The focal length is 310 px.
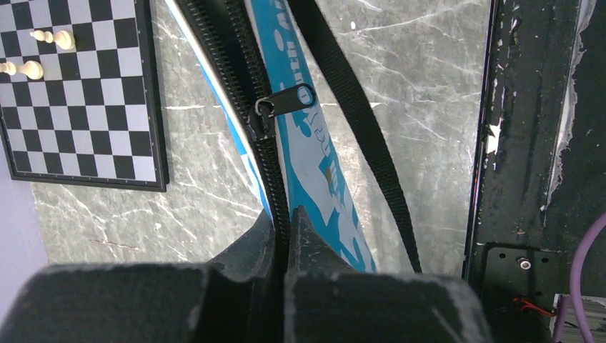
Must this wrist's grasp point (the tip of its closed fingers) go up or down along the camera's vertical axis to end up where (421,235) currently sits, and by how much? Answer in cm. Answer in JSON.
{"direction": "down", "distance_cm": 5.7}

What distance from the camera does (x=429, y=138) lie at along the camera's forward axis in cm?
34.1

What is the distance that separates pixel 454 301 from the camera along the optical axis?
0.033m

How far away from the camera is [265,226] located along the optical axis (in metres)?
0.110

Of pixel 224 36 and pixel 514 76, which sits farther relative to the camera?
pixel 514 76

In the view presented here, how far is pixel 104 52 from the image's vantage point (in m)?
0.412

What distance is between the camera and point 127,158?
44.1cm

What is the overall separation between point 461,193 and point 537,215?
3.05 inches

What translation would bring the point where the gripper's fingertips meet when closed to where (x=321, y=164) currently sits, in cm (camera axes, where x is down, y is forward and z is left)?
(-2.3, 3.8, -1.8)

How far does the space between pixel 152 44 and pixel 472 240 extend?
46.9 cm

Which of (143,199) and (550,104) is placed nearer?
(550,104)

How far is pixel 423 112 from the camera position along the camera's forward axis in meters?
0.337

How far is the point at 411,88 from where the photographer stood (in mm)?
335

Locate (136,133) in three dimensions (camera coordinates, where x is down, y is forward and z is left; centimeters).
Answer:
(-5.6, 42.7, 23.1)

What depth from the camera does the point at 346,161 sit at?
0.373m

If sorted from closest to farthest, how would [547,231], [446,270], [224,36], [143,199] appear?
[224,36] → [547,231] → [446,270] → [143,199]

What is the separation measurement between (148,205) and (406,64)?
0.415 m

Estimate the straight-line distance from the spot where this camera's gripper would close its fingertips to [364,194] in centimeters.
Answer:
24.1

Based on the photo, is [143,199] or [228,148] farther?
[143,199]

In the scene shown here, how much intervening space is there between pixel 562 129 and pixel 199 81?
0.412 m

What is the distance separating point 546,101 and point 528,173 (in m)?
0.074

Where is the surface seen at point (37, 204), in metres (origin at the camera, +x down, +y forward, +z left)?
(0.055, 0.550, 0.478)

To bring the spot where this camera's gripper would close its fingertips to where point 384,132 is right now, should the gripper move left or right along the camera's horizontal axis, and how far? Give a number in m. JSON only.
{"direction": "right", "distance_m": 0.101}

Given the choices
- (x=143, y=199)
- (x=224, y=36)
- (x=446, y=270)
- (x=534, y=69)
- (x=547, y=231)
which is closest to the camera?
(x=224, y=36)

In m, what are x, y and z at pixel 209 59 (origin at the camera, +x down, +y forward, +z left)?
(-0.035, 0.094, 0.028)

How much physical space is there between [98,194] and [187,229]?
0.564 ft

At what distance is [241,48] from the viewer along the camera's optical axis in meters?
0.096
